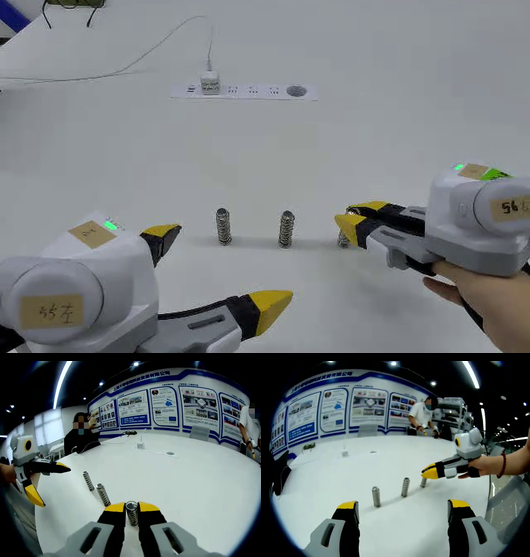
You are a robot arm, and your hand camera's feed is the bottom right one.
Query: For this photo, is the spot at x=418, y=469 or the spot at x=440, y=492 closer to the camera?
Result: the spot at x=440, y=492
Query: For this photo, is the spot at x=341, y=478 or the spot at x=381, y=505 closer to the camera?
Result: the spot at x=381, y=505
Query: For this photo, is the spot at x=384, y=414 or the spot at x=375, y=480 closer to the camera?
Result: the spot at x=375, y=480
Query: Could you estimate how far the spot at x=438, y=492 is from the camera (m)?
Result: 0.238 m
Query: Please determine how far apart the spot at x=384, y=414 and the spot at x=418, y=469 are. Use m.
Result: 2.156 m
